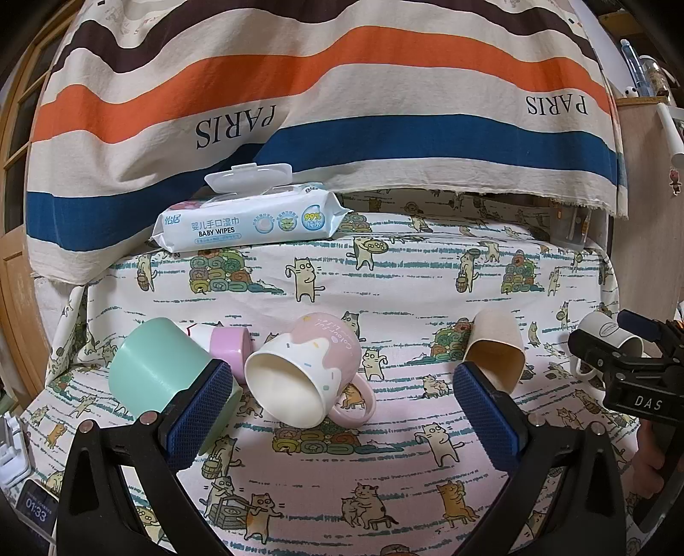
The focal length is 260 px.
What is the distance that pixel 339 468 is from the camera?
0.560 ft

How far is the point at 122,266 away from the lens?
248mm

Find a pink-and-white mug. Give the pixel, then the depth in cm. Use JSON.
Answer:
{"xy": [308, 368], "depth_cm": 19.0}

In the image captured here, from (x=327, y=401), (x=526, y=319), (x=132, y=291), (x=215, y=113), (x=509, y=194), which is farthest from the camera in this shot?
(x=509, y=194)

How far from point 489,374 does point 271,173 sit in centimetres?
35.5

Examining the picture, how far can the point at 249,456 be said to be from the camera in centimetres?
17.6

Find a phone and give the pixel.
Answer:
[36,513]

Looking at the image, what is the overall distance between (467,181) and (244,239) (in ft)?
0.954

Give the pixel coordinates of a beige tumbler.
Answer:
(496,349)

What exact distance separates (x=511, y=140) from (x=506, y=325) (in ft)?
0.898

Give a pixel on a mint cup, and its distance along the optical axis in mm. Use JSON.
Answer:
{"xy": [158, 364], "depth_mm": 149}

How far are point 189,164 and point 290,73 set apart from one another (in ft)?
0.613

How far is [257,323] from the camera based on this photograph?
0.297 m

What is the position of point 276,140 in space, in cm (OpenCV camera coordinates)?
(-8.5, -19.1, 30.3)

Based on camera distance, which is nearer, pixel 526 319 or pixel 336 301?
pixel 336 301

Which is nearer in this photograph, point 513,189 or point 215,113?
point 215,113

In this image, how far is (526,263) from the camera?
1.022 ft

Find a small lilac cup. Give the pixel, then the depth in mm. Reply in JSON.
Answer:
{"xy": [229, 349], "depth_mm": 243}

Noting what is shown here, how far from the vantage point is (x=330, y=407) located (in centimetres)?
20.2

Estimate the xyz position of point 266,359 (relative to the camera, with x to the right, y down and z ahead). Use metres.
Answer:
(-0.064, 0.065, 0.218)

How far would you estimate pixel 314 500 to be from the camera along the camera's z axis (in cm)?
14.1

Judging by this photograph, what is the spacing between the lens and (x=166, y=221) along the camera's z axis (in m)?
0.231
